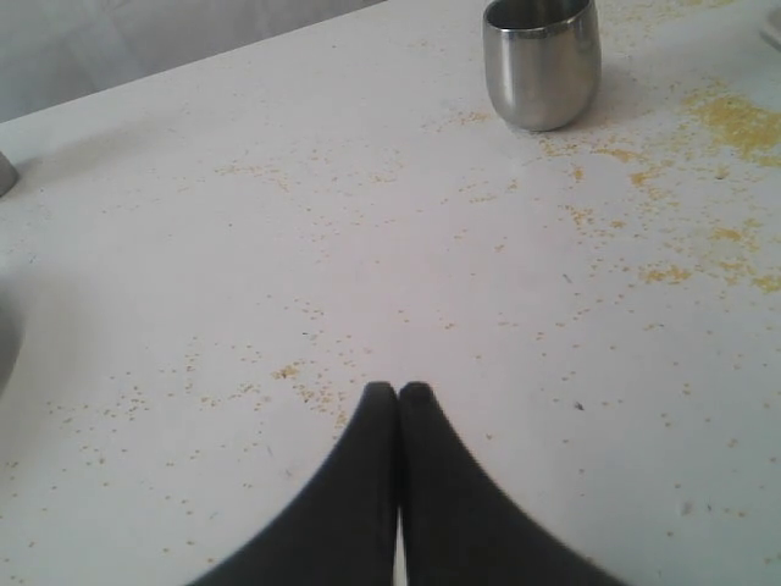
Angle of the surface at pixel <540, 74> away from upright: 4 deg
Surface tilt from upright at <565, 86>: 2 deg
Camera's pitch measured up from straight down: 47 deg
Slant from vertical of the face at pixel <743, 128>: 88 deg
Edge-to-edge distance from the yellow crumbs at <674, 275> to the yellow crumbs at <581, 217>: 5 cm
